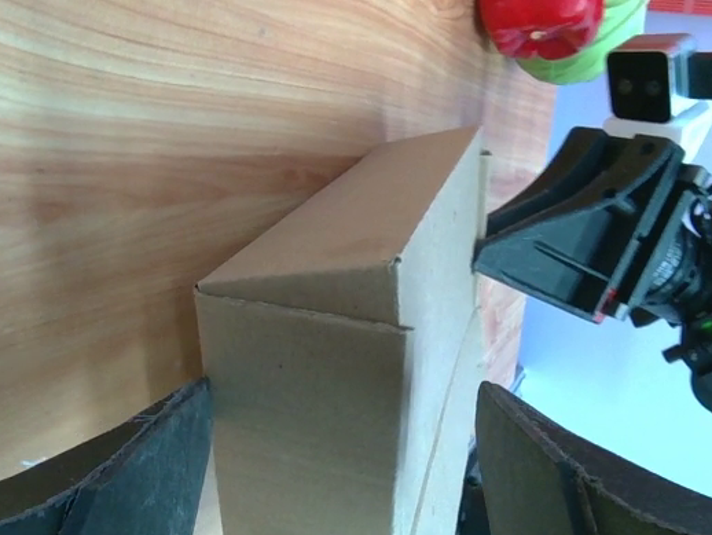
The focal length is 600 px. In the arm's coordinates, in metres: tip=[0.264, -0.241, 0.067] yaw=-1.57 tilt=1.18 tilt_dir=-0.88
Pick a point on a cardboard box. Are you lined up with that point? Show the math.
Cardboard box: pixel (338, 308)
Going straight down, the gripper lands at: (341, 391)
Error right in the picture: about -0.008 m
Error up in the picture: about 0.023 m
Picture right, in the arm's axes = (cos(yaw), sin(yaw)) = (cos(-1.57), sin(-1.57)) = (0.001, -1.000)
Picture up, in the arm's axes = (-sin(yaw), cos(yaw)) = (1.000, 0.001)
Move = error right * picture right + error up * picture up = -0.008 * (0.001, -1.000) + 0.023 * (1.000, 0.001) = (0.023, 0.008) m
Target = tip + move = (0.264, -0.241) + (0.023, 0.008) = (0.287, -0.233) m
Distance to move = sqrt(0.023^2 + 0.008^2) = 0.024 m
Lined up (within 0.02 m)? 0.024 >= 0.02, so no
